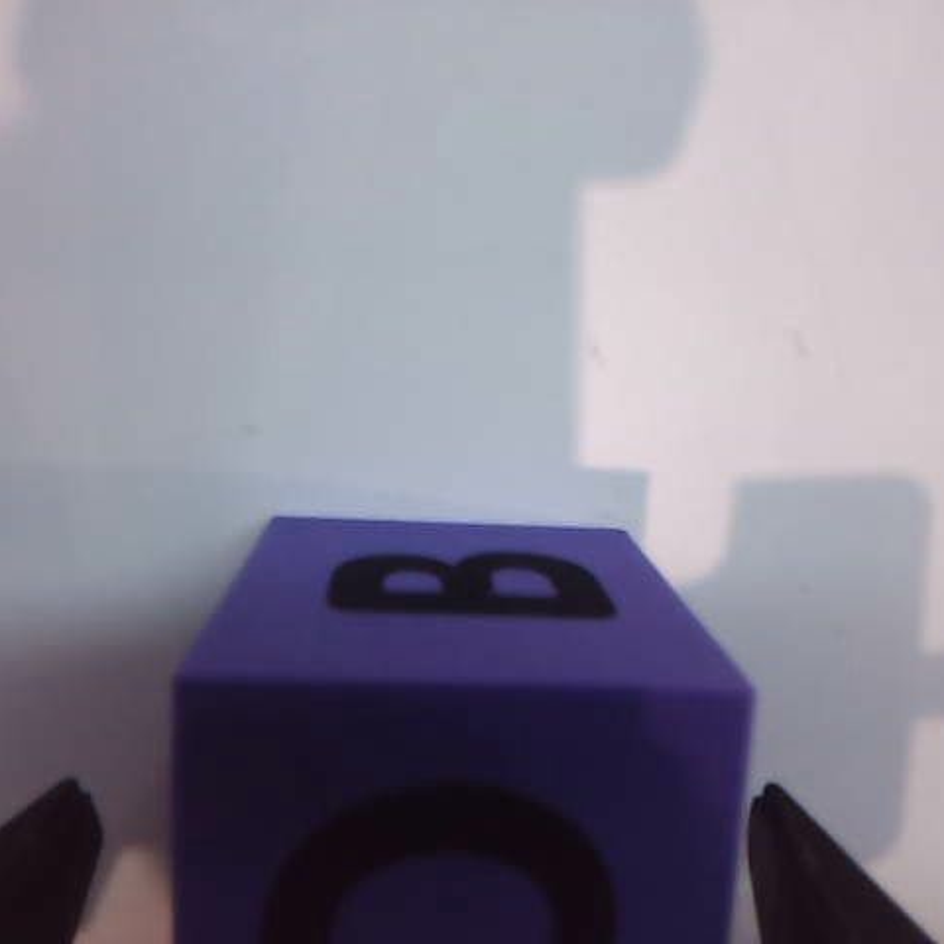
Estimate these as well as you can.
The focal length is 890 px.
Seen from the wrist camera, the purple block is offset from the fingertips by 0.005 m to the right.
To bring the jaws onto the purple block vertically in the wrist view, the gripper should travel 0.021 m up.
